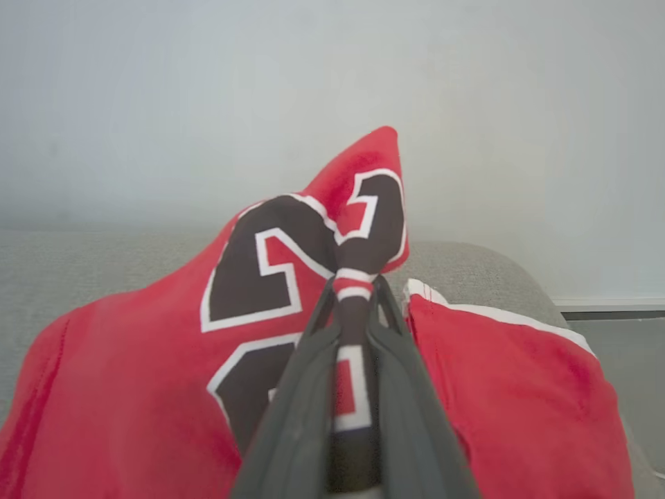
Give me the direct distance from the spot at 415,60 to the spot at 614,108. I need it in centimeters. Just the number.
23

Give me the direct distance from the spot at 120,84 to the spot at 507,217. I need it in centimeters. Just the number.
45

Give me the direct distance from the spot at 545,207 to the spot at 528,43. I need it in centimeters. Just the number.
20

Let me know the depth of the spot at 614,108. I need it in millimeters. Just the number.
339

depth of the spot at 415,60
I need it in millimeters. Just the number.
322

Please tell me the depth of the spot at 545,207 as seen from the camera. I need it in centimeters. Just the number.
42

